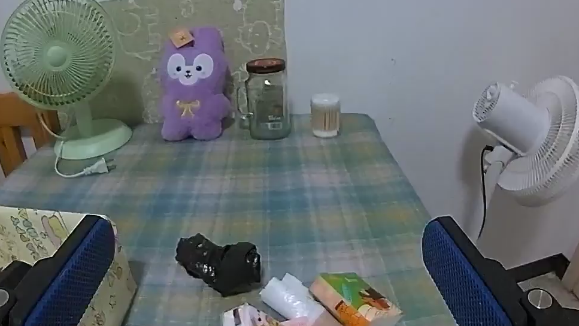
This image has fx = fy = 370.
depth reading for the purple plush rabbit	68 centimeters.
depth reading for the green desk fan at pixel (57, 45)	53 centimeters.
depth reading for the white fan at pixel (546, 132)	58 centimeters.
physical length of the purple plush rabbit	22 centimeters.
gripper opening for the purple plush rabbit	12 centimeters.
